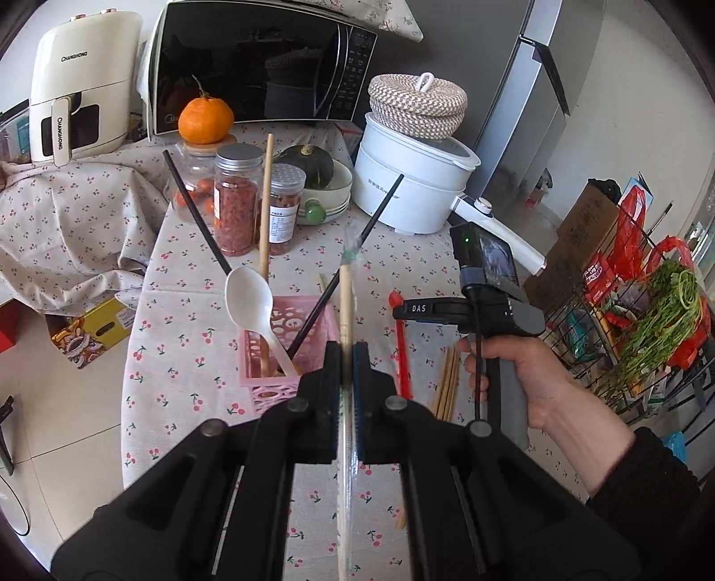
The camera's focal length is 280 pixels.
i need the depth for the surface at (x=384, y=461)
(a) 9.9 centimeters
(b) 6.4 centimeters
(c) 4.1 centimeters
-> (b)
What's the camera's distance to the surface at (x=329, y=61)?
(a) 91.7 centimeters
(b) 43.2 centimeters
(c) 194.5 centimeters
-> (b)
what depth is the surface at (x=177, y=423) at
(a) 20.0 centimeters
(b) 5.6 centimeters
(c) 10.6 centimeters
(d) 2.9 centimeters
-> (a)
Range to the surface at (x=258, y=298)?
(a) 35.5 centimeters
(b) 18.3 centimeters
(c) 9.5 centimeters
-> (b)
